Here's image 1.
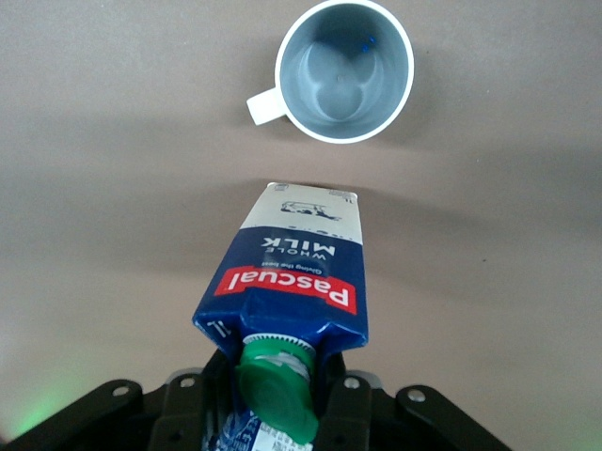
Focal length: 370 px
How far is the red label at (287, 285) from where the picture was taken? It's roughly 5.7 in from the lens.
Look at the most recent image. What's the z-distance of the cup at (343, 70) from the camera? The camera is 11.8 in from the cup at (343, 70).
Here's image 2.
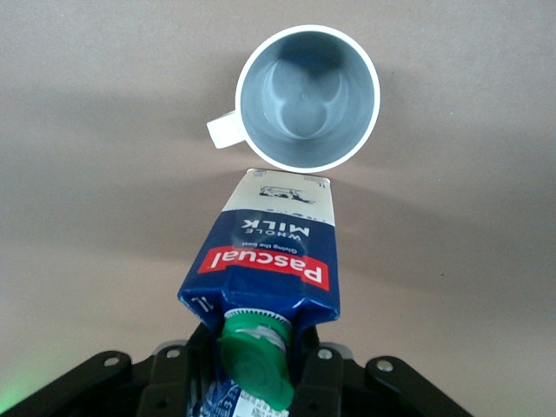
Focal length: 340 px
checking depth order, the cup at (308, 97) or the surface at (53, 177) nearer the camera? I'd say the cup at (308, 97).
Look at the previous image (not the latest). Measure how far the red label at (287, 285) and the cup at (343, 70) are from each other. It's about 8.7 in.
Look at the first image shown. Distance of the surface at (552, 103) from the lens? Its depth is about 11.7 in.
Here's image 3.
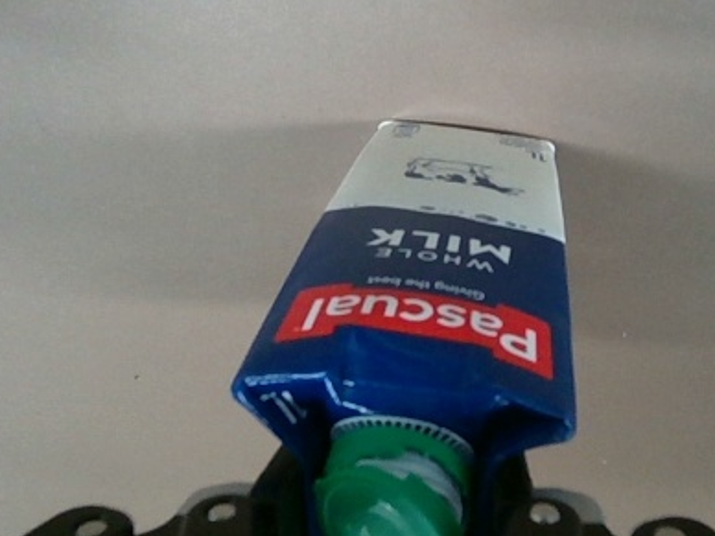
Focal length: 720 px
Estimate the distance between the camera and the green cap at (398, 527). 5.0 in or so.
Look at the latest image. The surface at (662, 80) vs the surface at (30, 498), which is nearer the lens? The surface at (662, 80), I think.
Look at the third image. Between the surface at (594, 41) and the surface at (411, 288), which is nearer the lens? Pretty sure it's the surface at (411, 288).
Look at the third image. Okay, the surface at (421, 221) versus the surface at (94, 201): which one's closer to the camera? The closer one is the surface at (421, 221).
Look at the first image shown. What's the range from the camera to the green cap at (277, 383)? Roughly 4.8 in.
